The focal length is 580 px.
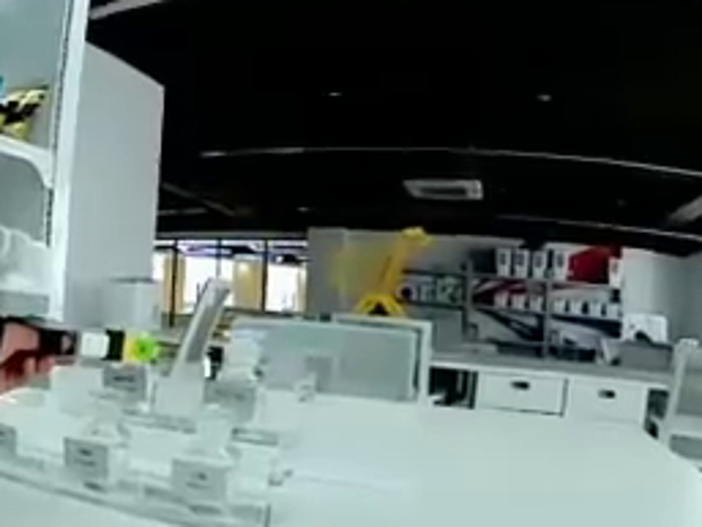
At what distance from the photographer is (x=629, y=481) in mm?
685

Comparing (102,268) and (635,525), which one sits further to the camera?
(102,268)

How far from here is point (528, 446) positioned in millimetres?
885

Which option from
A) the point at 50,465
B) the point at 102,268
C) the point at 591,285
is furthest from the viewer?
the point at 591,285

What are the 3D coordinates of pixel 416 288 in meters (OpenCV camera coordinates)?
(0.653, 0.227, 5.720)

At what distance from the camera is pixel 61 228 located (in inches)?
49.71

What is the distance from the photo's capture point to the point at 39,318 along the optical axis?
42.9 centimetres

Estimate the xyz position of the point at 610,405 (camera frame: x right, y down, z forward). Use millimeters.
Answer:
(1164, 544, 2296)

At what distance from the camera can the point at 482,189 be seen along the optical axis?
219.46 inches

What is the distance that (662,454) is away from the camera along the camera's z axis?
857 mm

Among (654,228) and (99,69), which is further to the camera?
(654,228)

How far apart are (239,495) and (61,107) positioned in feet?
3.872

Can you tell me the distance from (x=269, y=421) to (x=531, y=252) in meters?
5.425

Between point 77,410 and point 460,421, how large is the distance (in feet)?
2.479

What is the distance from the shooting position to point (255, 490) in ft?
1.409

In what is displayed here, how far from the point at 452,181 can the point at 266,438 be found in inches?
206.43

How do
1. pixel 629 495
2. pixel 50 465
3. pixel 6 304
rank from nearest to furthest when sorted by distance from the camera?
pixel 6 304 → pixel 50 465 → pixel 629 495

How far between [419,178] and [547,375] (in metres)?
3.343

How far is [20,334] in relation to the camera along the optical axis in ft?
1.342

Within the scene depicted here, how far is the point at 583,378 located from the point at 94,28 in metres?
3.534

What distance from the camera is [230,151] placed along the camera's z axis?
17.490ft

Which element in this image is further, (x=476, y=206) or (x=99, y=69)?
(x=476, y=206)

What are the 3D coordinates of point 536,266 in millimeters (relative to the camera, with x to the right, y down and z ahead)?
(1854, -26, 5543)
